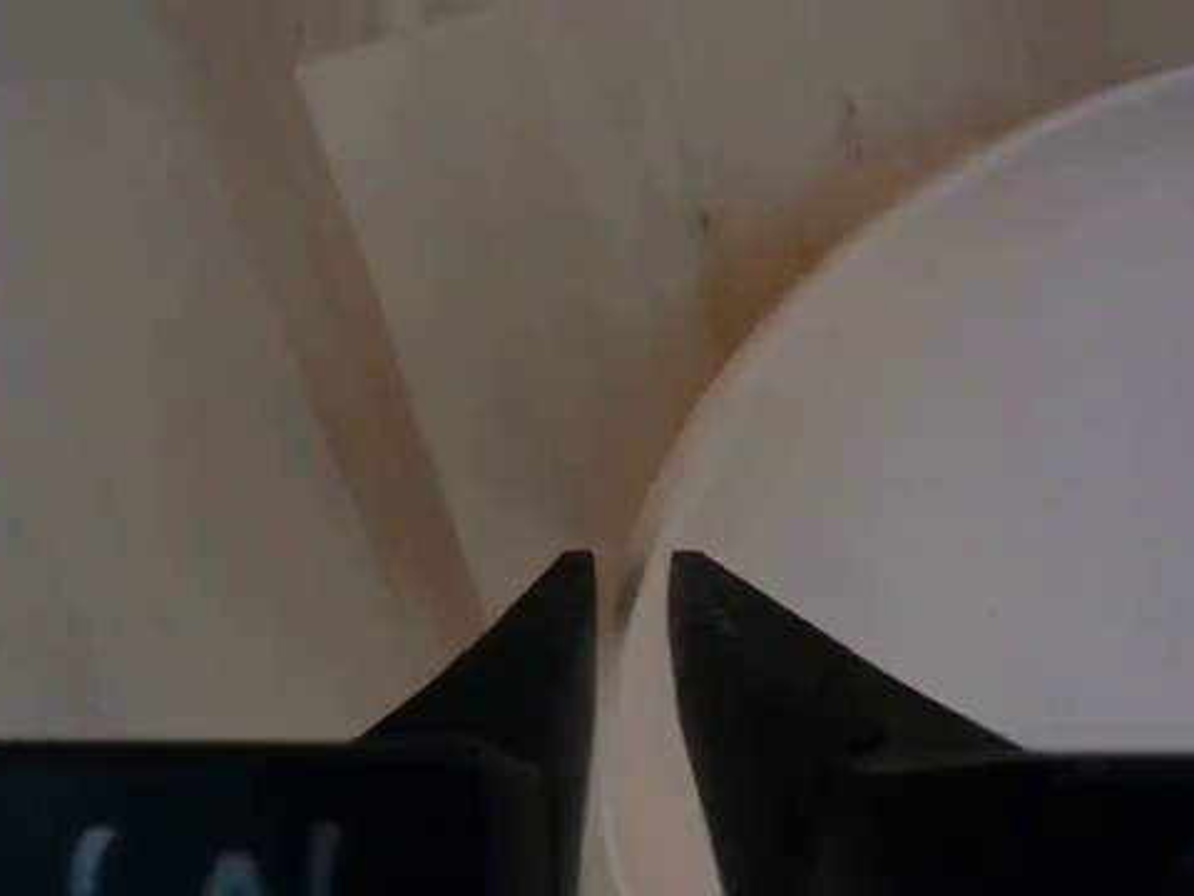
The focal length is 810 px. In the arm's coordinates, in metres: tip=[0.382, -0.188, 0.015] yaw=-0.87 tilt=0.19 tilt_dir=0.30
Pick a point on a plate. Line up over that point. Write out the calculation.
Plate: pixel (963, 474)
Going straight down, the gripper lands at: (612, 527)
Offset right in the image ≈ 0.063 m
Offset up in the image ≈ 0.010 m
Image right, in the arm's axes = (cos(yaw), sin(yaw)) = (cos(-0.87), sin(-0.87)) = (0.645, -0.764)
Image up, in the arm's axes = (-sin(yaw), cos(yaw)) = (0.764, 0.645)
Move = offset right * image right + offset up * image up = 0.063 * (0.645, -0.764) + 0.010 * (0.764, 0.645) = (0.048, -0.042) m
Target = tip + move = (0.382, -0.188) + (0.048, -0.042) = (0.430, -0.230) m
Length of the move = sqrt(0.048^2 + (-0.042)^2) = 0.064 m
Lined up before moving (within 0.02 m)? 0.064 >= 0.02, so no
